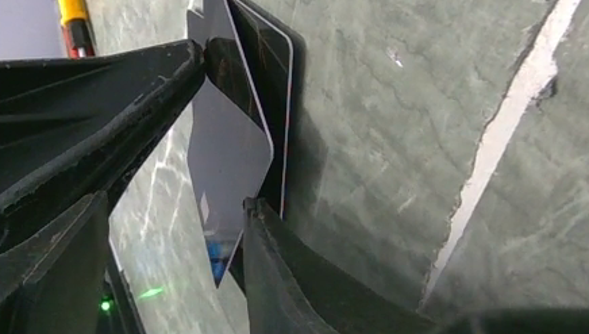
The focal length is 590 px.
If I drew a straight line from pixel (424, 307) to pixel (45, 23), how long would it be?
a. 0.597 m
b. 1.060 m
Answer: a
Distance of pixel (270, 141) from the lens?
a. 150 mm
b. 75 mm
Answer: a
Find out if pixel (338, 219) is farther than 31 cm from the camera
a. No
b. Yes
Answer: a
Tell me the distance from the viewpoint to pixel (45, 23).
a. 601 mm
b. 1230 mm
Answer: a
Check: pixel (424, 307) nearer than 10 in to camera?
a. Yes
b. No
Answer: a
